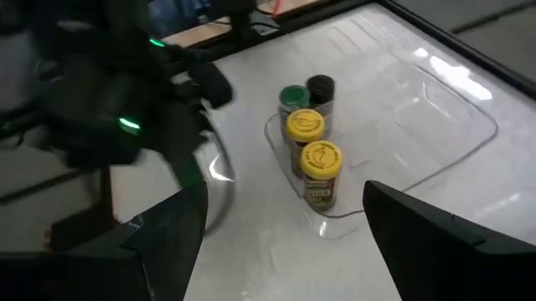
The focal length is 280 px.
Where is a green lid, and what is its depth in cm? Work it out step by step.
Pixel: (295, 95)
Opposite edges: (280, 96), (309, 96)
Size in pixels = 309 - 280 = 29 px
Physical size ≈ 4.2 cm
Distance from the camera = focal length * physical size / size in pixels = 280 * 4.2 / 29 = 40.6 cm
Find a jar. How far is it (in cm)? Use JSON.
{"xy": [321, 162], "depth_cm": 31.7}
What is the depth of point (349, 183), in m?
0.422
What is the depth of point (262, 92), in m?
0.570
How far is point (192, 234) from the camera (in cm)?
8.6
